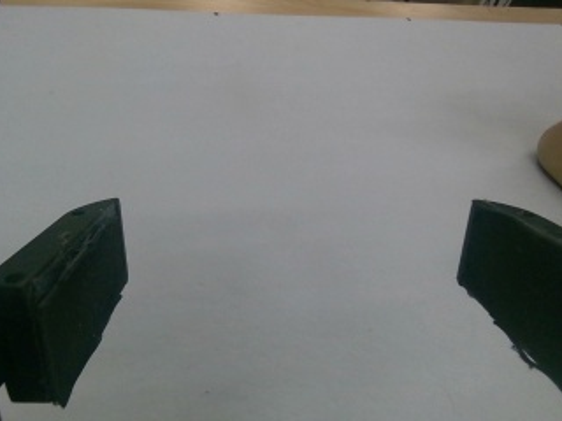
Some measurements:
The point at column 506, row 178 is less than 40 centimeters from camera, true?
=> Yep
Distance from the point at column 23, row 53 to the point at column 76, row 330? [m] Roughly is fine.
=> 0.27 meters
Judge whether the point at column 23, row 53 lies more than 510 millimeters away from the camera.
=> Nope
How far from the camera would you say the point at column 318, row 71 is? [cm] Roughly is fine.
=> 30 centimeters
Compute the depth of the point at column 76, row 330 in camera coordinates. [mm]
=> 69 millimeters
